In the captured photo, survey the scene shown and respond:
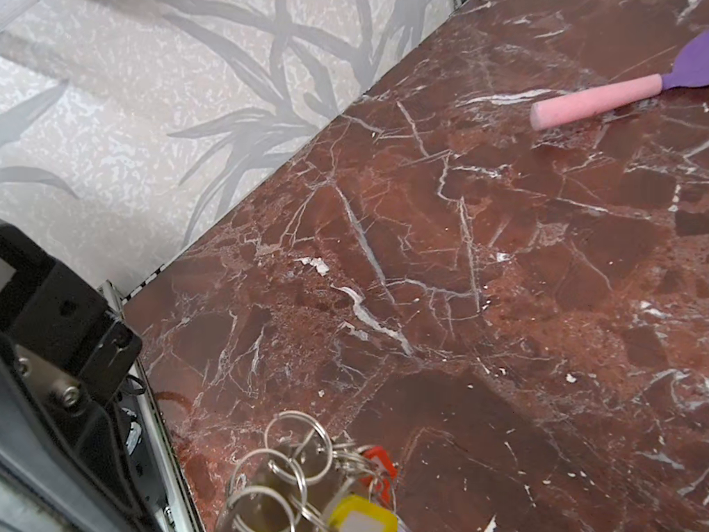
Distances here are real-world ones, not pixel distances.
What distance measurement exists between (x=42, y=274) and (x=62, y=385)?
3.6 cm

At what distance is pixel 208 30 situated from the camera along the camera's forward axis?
66.2 cm

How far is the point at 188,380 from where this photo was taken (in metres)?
0.492

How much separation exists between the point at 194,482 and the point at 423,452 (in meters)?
0.211

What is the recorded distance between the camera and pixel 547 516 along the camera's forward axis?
1.021ft

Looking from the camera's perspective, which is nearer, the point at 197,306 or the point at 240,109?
the point at 197,306

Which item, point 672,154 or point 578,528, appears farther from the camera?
point 672,154

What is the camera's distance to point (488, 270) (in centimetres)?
45.2

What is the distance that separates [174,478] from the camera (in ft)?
1.347

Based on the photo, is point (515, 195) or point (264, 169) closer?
point (515, 195)

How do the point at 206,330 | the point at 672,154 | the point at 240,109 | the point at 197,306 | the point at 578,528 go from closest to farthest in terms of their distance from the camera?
the point at 578,528 < the point at 672,154 < the point at 206,330 < the point at 197,306 < the point at 240,109

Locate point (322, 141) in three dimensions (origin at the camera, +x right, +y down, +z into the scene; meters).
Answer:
(-0.054, -0.167, 0.708)

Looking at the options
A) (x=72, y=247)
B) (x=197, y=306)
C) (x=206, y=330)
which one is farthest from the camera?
(x=72, y=247)

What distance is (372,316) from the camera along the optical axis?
0.463 meters

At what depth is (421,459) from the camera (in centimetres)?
35.7

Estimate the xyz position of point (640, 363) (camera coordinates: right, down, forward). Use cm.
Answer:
(18.4, 6.3, 35.9)

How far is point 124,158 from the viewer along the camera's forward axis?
2.143 feet

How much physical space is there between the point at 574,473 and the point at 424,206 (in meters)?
0.288

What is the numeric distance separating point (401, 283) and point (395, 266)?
0.074 ft

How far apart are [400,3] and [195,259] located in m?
0.508

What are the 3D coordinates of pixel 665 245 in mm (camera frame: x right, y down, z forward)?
(223, -11, 413)

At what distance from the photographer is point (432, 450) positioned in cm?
35.9

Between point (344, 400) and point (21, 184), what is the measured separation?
1.742 ft
